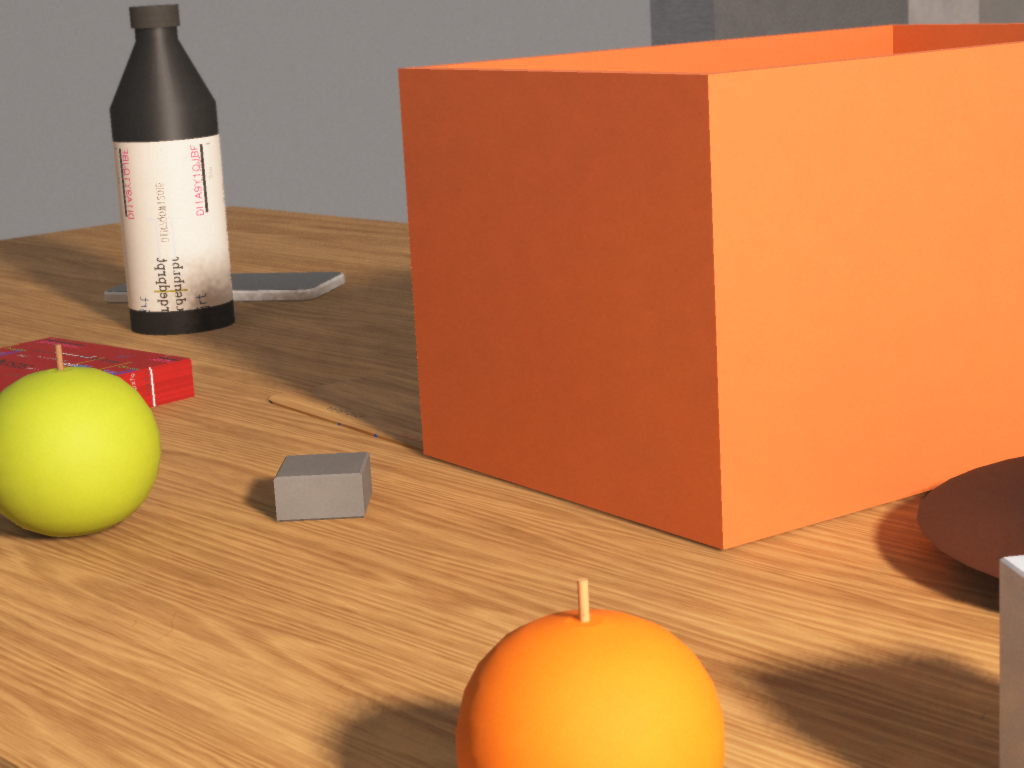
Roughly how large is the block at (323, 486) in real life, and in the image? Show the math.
Actual span ≈ 3.9 cm
Opposite edges: (274, 489), (371, 484)
Span in the image = √((371 − 274)² + (489 − 484)²) = 97 px
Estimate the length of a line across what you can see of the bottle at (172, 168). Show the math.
Actual span ≈ 6.4 cm
Opposite edges: (116, 174), (221, 164)
Span in the image = √((221 − 116)² + (174 − 164)²) = 105 px
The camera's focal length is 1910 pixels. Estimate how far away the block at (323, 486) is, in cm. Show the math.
Distance = focal length × actual span / span in the image = 1910 × 3.9 / 97 = 76.8 cm
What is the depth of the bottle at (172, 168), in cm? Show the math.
Distance = focal length × actual span / span in the image = 1910 × 6.4 / 105 = 116.4 cm
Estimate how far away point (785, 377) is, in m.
0.696
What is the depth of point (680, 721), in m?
0.434
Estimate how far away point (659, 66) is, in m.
0.886
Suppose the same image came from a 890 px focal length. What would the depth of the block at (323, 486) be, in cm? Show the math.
Distance = focal length × actual span / span in the image = 890 × 3.9 / 97 = 35.8 cm
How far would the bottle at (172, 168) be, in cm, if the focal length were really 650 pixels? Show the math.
Distance = focal length × actual span / span in the image = 650 × 6.4 / 105 = 39.6 cm
